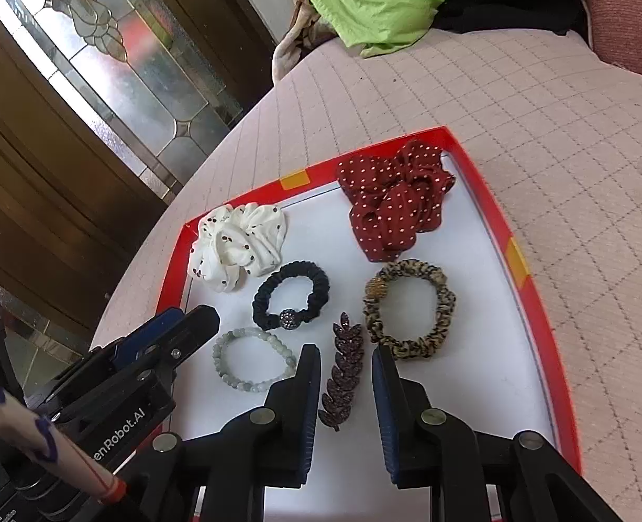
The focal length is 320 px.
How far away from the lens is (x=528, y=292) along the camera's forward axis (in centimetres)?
13.7

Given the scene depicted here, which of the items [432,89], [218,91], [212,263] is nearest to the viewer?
[212,263]

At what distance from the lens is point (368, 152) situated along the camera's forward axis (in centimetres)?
24.6

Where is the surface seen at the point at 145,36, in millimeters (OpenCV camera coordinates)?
(-456, -569, 579)

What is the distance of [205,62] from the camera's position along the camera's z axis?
72.8cm

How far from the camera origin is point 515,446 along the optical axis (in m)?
0.06

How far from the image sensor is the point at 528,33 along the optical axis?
11.81 inches

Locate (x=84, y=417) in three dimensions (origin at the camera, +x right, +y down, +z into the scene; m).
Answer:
(-0.091, 0.057, 0.087)

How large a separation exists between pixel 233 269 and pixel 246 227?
0.04 m

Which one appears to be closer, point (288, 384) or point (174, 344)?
point (288, 384)

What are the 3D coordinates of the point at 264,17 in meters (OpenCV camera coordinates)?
(-0.187, -0.747, 0.770)

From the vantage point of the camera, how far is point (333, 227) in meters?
0.25

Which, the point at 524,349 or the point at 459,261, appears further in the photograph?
the point at 459,261

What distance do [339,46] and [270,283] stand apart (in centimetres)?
48.1

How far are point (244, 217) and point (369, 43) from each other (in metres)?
0.34

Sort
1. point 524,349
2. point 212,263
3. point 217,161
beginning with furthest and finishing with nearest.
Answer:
point 217,161
point 212,263
point 524,349

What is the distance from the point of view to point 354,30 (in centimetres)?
40.1

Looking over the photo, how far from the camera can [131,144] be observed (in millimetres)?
661

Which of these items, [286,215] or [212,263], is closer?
[212,263]

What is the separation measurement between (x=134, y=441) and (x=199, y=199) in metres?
0.35

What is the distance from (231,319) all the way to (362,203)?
0.425 feet

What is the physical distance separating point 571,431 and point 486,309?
3.33 inches

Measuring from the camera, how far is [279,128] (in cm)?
41.3
